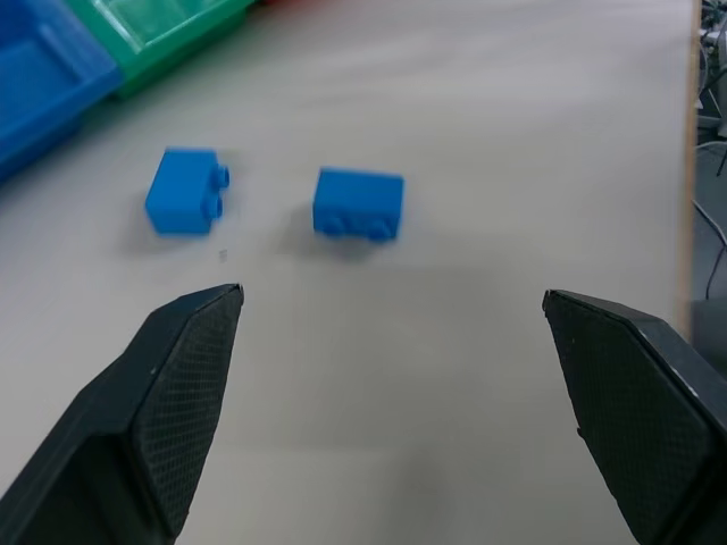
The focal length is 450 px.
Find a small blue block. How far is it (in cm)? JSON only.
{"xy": [183, 199], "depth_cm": 15.7}
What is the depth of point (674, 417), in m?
0.06
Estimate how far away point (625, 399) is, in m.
0.07
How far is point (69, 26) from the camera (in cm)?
16.4
